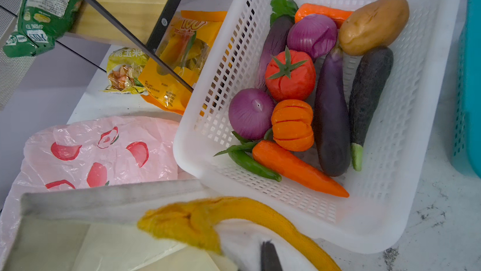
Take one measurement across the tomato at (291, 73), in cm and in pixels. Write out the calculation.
Physical size ≈ 7.2 cm
Opposite edges: (265, 75), (315, 72)
Size in pixels = √((315 - 265)² + (75 - 72)²) = 50 px
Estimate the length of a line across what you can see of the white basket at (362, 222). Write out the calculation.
Physical size ≈ 26.3 cm
Opposite edges: (206, 62), (433, 118)
Size in pixels = √((433 - 206)² + (118 - 62)²) = 234 px
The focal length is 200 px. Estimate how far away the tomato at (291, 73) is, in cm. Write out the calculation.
Distance = focal length × physical size / size in pixels = 200 × 7.2 / 50 = 28.8 cm
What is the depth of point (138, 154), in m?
0.334
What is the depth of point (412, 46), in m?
0.237
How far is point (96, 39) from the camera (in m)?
0.264
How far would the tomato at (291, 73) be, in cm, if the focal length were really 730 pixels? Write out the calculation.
Distance = focal length × physical size / size in pixels = 730 × 7.2 / 50 = 105.1 cm
